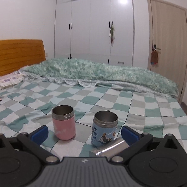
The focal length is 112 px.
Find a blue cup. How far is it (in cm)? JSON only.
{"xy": [105, 128], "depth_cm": 32.3}
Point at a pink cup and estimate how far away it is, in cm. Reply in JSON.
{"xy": [64, 121], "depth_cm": 35.8}
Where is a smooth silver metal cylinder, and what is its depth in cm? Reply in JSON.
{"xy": [112, 147], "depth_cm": 29.8}
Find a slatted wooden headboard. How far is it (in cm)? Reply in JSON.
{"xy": [2, 57], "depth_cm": 116.2}
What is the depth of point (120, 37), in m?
1.766
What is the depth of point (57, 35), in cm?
220.5
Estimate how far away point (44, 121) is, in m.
0.482
